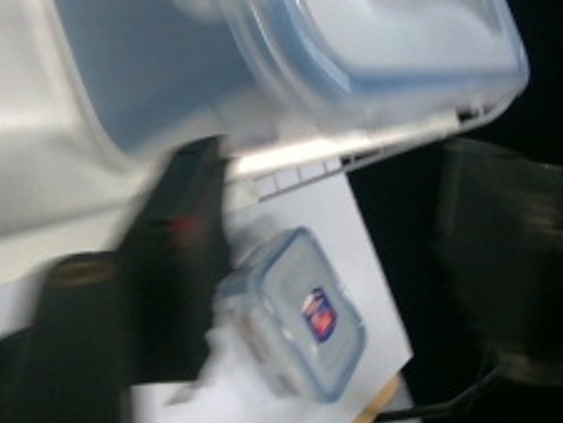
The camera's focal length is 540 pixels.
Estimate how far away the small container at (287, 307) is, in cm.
42.1
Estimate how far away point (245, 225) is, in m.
0.470
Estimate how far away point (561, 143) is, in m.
1.085
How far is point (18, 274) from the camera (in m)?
0.295
